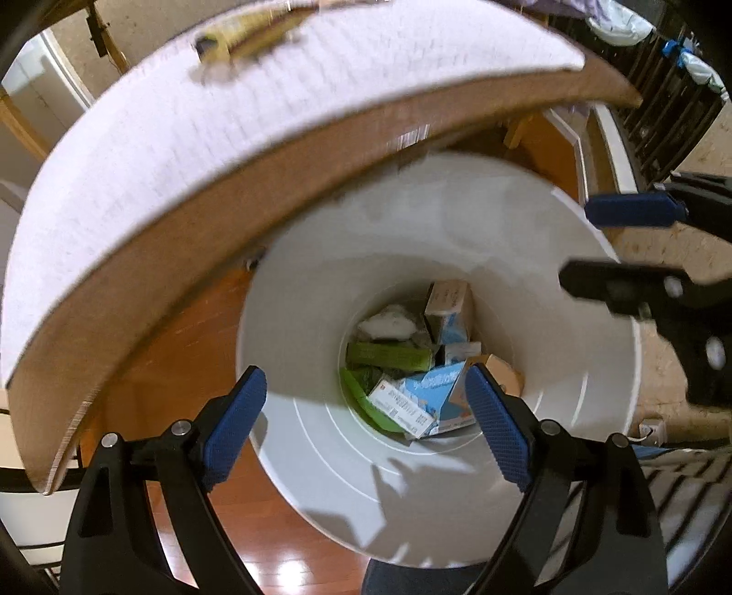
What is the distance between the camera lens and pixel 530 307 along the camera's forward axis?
0.251m

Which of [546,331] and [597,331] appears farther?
[546,331]

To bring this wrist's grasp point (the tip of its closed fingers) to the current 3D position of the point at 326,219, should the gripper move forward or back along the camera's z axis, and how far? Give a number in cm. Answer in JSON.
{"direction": "forward", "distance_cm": 5.4}

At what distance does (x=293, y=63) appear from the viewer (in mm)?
98

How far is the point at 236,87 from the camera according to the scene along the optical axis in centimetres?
9.5

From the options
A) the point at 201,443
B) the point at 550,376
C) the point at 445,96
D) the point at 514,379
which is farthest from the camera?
the point at 514,379

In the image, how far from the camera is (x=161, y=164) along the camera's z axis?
8.3 cm

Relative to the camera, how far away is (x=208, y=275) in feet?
0.250

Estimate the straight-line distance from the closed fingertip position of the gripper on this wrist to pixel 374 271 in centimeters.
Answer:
14.6

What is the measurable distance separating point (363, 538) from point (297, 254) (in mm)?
179

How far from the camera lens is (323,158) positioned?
0.079 m

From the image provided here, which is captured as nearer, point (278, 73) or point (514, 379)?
point (278, 73)

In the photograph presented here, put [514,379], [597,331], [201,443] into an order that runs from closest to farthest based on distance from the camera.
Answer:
[201,443], [597,331], [514,379]

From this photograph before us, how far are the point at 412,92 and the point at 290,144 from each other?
0.178 feet

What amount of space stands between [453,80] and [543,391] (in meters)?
0.266

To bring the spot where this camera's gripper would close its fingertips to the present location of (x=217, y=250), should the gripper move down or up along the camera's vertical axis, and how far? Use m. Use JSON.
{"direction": "up", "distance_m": 0.049}

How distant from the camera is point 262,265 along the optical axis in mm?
149

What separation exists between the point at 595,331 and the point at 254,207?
9.94 inches

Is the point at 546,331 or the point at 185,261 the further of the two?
the point at 546,331

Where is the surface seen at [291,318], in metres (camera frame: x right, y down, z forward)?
(-0.048, 0.013, 0.184)

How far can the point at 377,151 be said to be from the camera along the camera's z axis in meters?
0.081

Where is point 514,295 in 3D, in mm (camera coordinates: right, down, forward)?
(159, -4, 265)

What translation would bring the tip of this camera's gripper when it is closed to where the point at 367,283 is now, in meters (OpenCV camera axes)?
(0.004, -0.050, 0.134)

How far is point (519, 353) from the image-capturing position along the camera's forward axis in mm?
272

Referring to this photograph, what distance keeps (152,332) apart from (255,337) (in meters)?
0.077

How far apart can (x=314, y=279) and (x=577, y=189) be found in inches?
59.64

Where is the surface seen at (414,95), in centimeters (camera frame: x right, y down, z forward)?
(2.0, -8.0, 8.8)
